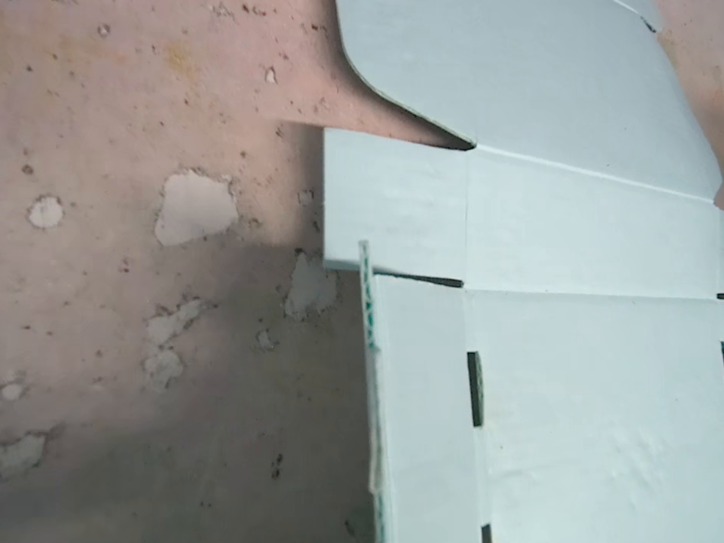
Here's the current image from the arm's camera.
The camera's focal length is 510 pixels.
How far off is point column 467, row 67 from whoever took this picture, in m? 0.185 metres
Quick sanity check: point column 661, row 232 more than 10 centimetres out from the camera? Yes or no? yes
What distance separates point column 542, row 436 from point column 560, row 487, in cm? 1.5 centimetres
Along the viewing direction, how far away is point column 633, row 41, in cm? 25.2 centimetres
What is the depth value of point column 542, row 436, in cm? 15.5 centimetres
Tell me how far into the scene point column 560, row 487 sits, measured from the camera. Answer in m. 0.154 metres
